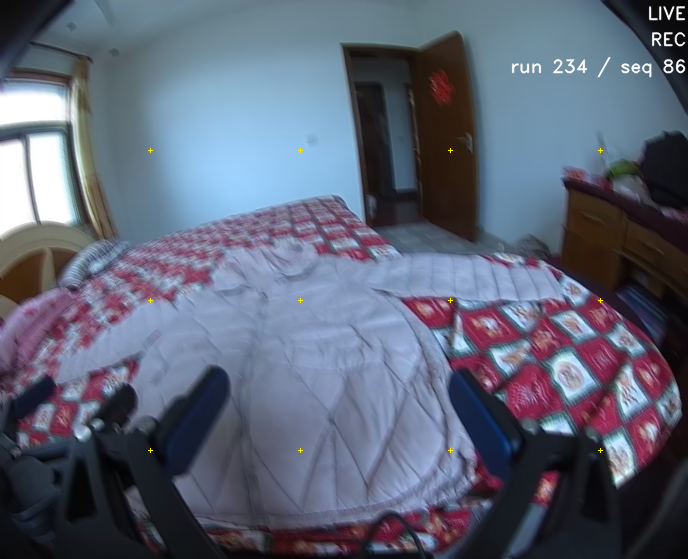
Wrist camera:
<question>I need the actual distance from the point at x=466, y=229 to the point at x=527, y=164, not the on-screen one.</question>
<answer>0.92 m</answer>
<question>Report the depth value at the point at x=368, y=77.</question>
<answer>2.85 m</answer>
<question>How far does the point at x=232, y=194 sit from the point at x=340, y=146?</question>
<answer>1.11 m</answer>
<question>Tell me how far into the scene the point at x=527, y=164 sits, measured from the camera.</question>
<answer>1.31 m</answer>
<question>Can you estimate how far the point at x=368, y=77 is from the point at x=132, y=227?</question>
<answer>3.65 m</answer>
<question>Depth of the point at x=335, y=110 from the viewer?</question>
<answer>2.03 m</answer>
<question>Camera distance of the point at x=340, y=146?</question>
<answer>2.21 m</answer>
